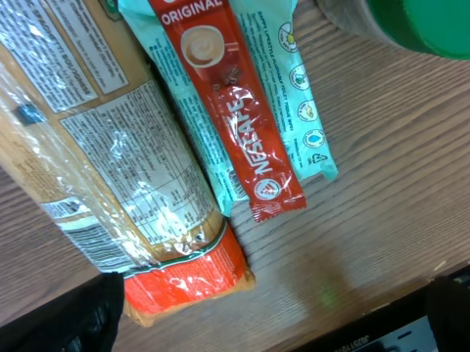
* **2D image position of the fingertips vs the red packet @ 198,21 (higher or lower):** lower
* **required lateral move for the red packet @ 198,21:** left
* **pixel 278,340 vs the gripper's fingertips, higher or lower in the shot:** lower
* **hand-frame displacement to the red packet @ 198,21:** 3.1 cm to the left / 7.5 cm up / 6.5 cm forward
